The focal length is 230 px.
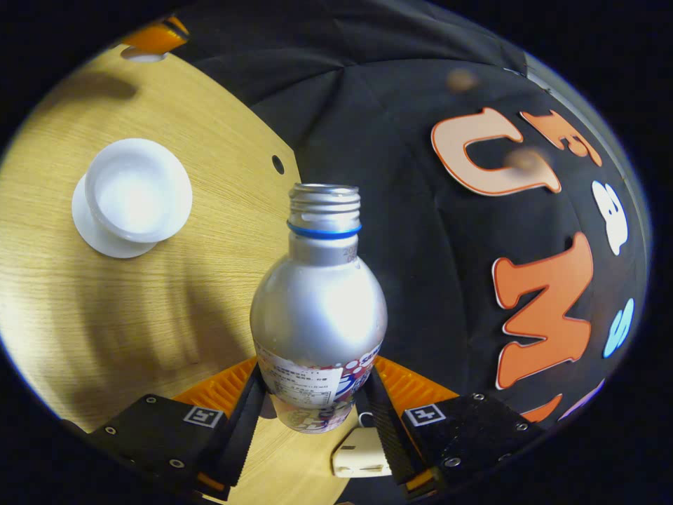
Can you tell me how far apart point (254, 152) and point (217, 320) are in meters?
0.325

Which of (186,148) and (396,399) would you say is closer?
(396,399)

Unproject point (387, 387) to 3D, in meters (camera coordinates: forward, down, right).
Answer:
(0.091, 0.076, 0.028)

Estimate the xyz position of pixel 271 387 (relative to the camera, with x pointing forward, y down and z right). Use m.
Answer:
(0.089, 0.076, -0.030)

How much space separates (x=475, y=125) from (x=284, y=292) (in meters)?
0.552

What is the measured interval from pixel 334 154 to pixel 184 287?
462mm

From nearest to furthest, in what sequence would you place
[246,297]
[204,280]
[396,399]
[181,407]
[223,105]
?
[181,407] → [396,399] → [204,280] → [246,297] → [223,105]

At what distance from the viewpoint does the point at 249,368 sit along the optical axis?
10.7 centimetres

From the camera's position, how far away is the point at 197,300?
0.165m

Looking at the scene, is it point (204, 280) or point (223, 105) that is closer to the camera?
point (204, 280)

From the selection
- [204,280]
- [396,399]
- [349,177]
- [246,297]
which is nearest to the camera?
[396,399]

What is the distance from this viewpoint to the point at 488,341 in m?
0.299

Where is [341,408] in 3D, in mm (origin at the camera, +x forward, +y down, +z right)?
(93, 95, 6)

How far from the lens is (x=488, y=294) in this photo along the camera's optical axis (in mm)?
315

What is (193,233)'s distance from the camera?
0.605ft

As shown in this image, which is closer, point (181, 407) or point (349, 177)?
point (181, 407)

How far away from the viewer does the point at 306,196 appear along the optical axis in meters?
0.069

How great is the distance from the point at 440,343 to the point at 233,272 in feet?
1.183

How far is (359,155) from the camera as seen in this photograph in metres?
0.458

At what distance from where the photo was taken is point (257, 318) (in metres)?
0.078

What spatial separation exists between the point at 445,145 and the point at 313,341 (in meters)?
0.483

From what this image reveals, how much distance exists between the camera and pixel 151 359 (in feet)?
0.333

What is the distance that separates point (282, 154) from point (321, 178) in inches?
4.50
